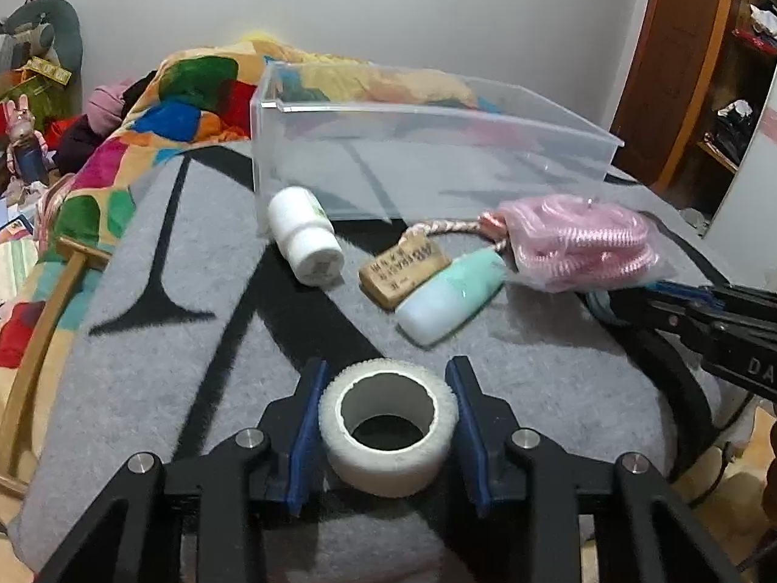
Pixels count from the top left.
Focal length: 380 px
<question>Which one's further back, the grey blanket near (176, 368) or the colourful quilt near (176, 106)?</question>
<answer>The colourful quilt.</answer>
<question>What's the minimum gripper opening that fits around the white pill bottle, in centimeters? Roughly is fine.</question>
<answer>About 3 cm.</answer>
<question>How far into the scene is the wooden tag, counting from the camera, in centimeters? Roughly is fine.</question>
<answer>About 17 cm.</answer>
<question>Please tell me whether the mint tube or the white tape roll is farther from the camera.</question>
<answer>The mint tube.</answer>
